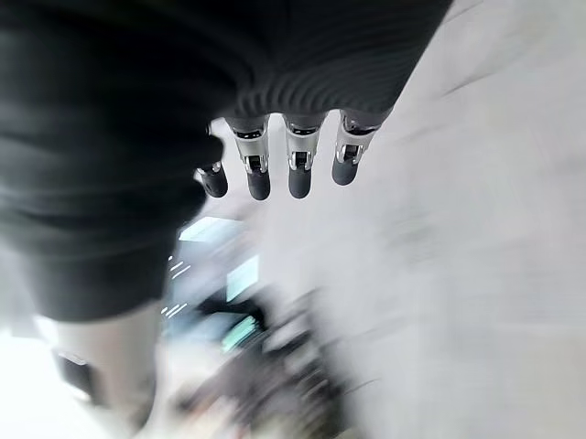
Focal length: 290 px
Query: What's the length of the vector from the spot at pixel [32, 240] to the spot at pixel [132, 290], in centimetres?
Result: Roughly 2.4 centimetres.
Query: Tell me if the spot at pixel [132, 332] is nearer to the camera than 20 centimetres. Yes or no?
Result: Yes.
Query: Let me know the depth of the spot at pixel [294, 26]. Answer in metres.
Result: Roughly 0.045 metres.
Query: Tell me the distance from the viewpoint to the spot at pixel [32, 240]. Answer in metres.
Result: Roughly 0.053 metres.
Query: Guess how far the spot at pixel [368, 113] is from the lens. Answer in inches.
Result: Roughly 3.1 inches.
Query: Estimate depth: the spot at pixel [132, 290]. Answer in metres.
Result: Roughly 0.071 metres.
